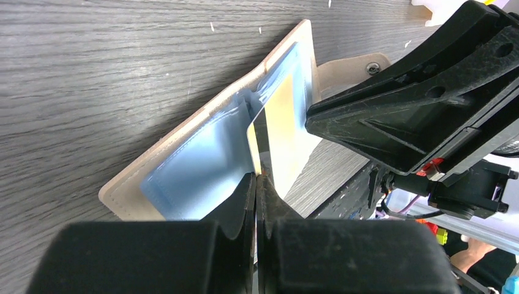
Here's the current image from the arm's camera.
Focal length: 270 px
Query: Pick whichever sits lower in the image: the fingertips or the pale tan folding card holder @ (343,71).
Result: The fingertips
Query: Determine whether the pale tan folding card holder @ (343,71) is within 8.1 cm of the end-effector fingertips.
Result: No
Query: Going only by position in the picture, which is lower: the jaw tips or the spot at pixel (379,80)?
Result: The jaw tips
